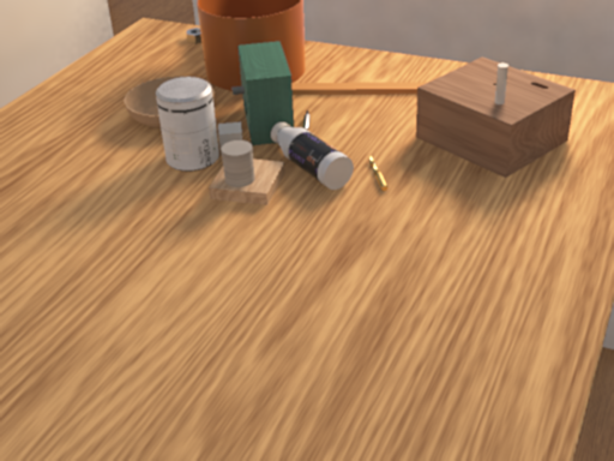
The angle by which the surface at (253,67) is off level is 0°.
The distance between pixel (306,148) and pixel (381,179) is 108mm.
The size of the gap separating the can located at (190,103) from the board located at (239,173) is 24mm.
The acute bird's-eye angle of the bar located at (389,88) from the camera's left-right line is 5°.
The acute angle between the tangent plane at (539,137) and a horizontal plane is 90°.
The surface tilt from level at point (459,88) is 0°.
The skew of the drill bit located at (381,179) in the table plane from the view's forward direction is 8°.
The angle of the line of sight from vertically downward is 55°.
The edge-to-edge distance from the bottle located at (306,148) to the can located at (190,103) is 75mm.
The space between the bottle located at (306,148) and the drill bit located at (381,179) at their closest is 33mm.
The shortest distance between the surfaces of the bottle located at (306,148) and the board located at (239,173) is 12mm.
